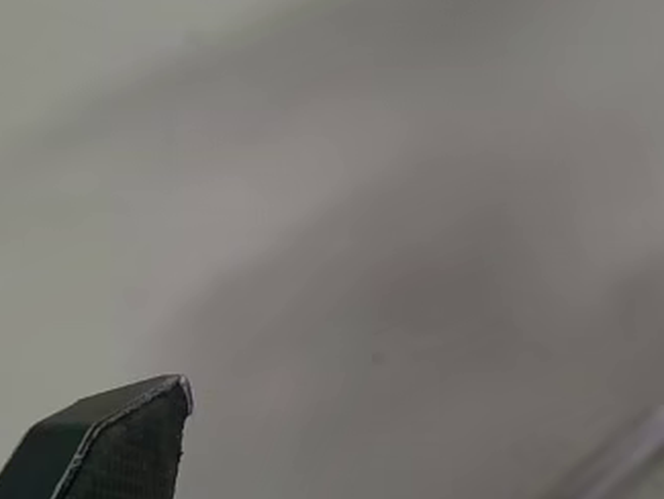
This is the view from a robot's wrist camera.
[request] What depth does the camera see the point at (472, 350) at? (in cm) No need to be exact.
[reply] Roughly 14 centimetres
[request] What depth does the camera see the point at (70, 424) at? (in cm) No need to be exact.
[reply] Roughly 7 centimetres
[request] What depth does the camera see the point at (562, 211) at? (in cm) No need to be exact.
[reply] Roughly 15 centimetres
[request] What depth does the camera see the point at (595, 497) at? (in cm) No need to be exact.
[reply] Roughly 13 centimetres
